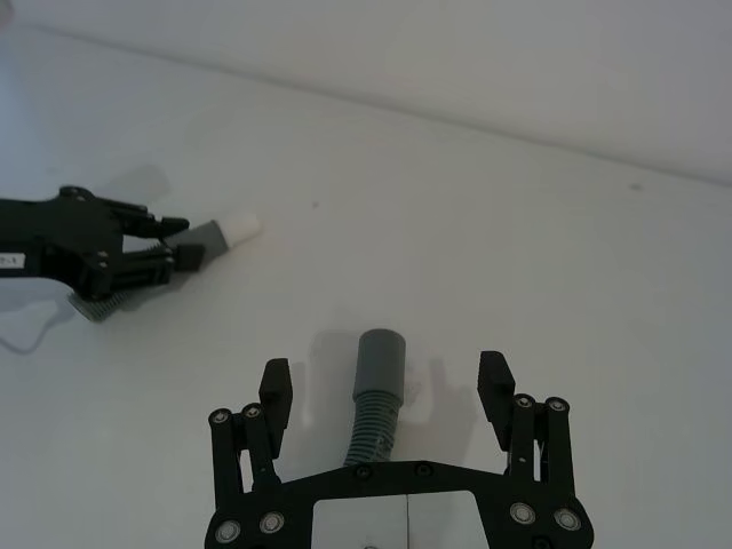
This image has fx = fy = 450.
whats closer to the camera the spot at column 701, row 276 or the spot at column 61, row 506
Between the spot at column 701, row 276 and the spot at column 61, row 506, the one closer to the camera is the spot at column 61, row 506.

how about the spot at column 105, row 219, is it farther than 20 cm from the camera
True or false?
true

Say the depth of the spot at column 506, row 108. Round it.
The distance from the camera to the spot at column 506, row 108 comes out to 44 cm.

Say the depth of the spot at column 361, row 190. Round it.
The spot at column 361, row 190 lies at roughly 38 cm from the camera.

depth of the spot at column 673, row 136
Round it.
The distance from the camera to the spot at column 673, row 136 is 41 cm.

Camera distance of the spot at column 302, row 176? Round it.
The depth at the spot at column 302, row 176 is 39 cm.

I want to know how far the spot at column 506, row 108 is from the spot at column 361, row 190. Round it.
distance from the spot at column 506, row 108 to the spot at column 361, row 190 is roughly 18 cm

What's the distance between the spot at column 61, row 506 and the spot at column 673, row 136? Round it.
Measured point to point, the spot at column 61, row 506 and the spot at column 673, row 136 are 54 cm apart.

